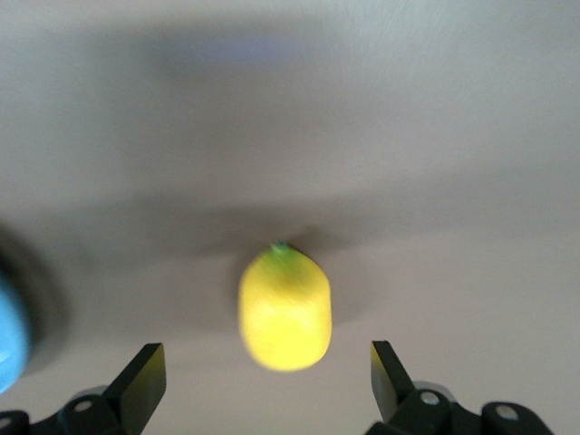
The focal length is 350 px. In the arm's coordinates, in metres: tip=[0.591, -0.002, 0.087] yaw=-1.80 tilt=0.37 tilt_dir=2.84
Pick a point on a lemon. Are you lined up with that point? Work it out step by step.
Lemon: at (285, 289)
Going straight down, the gripper lands at: (275, 274)
Offset right in the picture ≈ 0.005 m
Offset up in the picture ≈ -0.005 m
Picture right, in the arm's axes = (cos(yaw), sin(yaw)) = (cos(-1.80), sin(-1.80)) = (-0.227, -0.974)
Picture up, in the arm's axes = (-sin(yaw), cos(yaw)) = (0.974, -0.227)
Move = offset right · picture right + offset up · picture up = 0.005 · (-0.227, -0.974) + (-0.005) · (0.974, -0.227) = (-0.006, -0.004) m
New position = tip + move = (0.591, -0.002) + (-0.006, -0.004) = (0.585, -0.006) m
Distance to move = √((-0.006)² + (-0.004)²) = 0.007 m
Lined up (within 0.02 m)? 0.007 < 0.02, so yes
